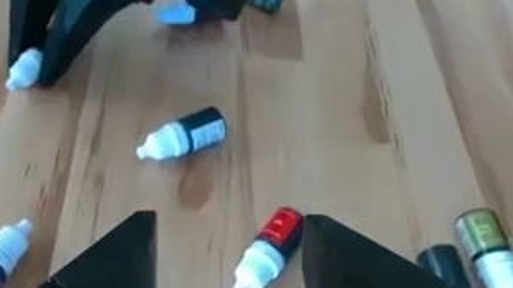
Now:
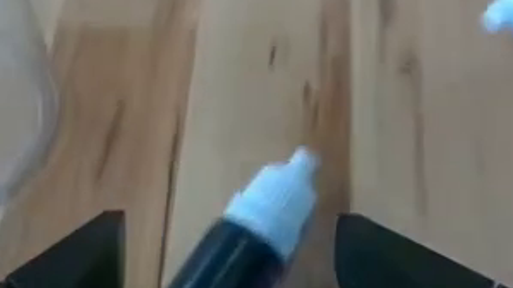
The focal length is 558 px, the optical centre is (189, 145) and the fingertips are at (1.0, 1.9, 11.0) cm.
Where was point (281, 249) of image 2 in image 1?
[4, 266]
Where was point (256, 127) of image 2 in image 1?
[12, 209]
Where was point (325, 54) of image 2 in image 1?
[55, 171]
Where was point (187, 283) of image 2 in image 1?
out of view
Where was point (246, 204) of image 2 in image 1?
out of view
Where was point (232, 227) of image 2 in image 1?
out of view
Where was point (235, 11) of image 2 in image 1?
[11, 145]
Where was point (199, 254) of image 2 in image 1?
out of view
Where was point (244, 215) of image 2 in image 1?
out of view
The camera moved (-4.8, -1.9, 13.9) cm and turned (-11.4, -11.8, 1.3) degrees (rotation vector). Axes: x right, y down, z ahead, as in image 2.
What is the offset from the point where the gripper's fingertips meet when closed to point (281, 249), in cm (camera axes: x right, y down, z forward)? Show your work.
In image 1: (4, 266)
Lens distortion: small
Corrected for the turn = (4, 266) rotated by (11.4, 11.8, -1.3) degrees = (129, 153)
Parallax in x = 129 - 281 = -152 px
Pixels from centre = 129 - 189 = -60 px
Depth = (focal length * move right - pixels from centre * move ahead) / parallax = (558 * (-4.8) - (-60) * 13.9) / (-152) = (-2678.4 - (-834)) / (-152) = -1844.4 / (-152) = 12.1 cm
Right of the camera = (x - centre x) * depth / focal length = (281 - 189) * 12.1 / 558 = 2.0 cm
Down from the camera = (y - centre y) * depth / focal length = (249 - 145) * 12.1 / 558 = 2.3 cm
From the fingertips = (right, down, depth) - fingertips = (2.0, 2.3, 12.1) - (1.0, 1.9, 11.0) = (1.0, 0.4, 1.1) cm
Between the fingers? maybe
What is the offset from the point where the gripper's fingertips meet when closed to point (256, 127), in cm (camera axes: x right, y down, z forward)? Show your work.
In image 1: (12, 209)
Lens distortion: small
Corrected for the turn = (12, 209) rotated by (11.4, 11.8, -1.3) degrees = (133, 99)
Parallax in x = 133 - 256 = -123 px
Pixels from centre = 133 - 189 = -56 px
Depth = (focal length * move right - pixels from centre * move ahead) / parallax = (558 * (-4.8) - (-56) * 13.9) / (-123) = (-2678.4 - (-778.4)) / (-123) = -1900 / (-123) = 15.4 cm
Right of the camera = (x - centre x) * depth / focal length = (256 - 189) * 15.4 / 558 = 1.8 cm
Down from the camera = (y - centre y) * depth / focal length = (127 - 145) * 15.4 / 558 = -0.5 cm
From the fingertips = (right, down, depth) - fingertips = (1.8, -0.5, 15.4) - (1.0, 1.9, 11.0) = (0.8, -2.4, 4.4) cm
Between the fingers? no
